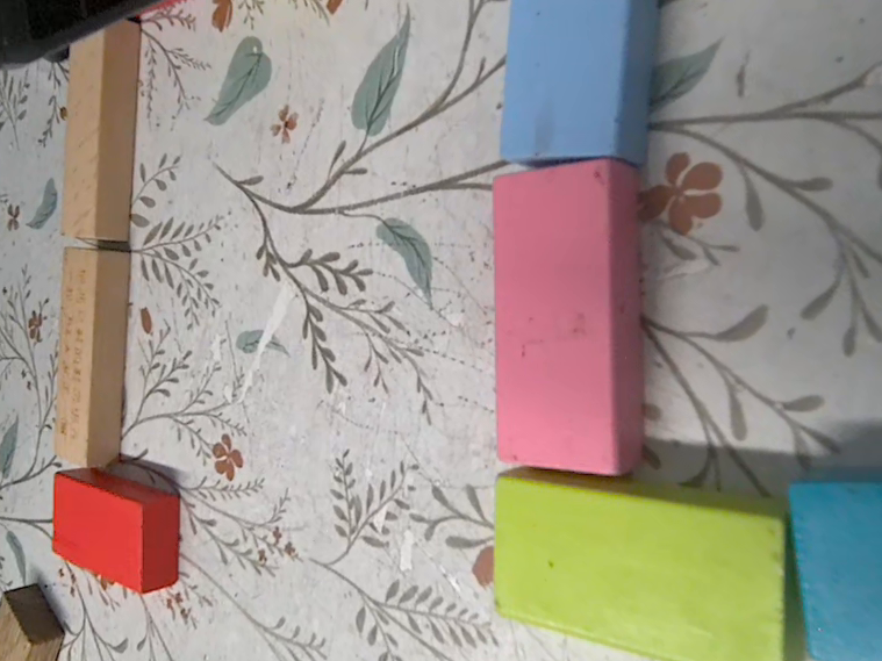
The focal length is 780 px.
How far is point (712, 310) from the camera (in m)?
0.161
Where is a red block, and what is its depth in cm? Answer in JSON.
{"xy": [113, 516], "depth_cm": 27.4}
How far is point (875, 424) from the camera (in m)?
0.143
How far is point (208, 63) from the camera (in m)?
0.265
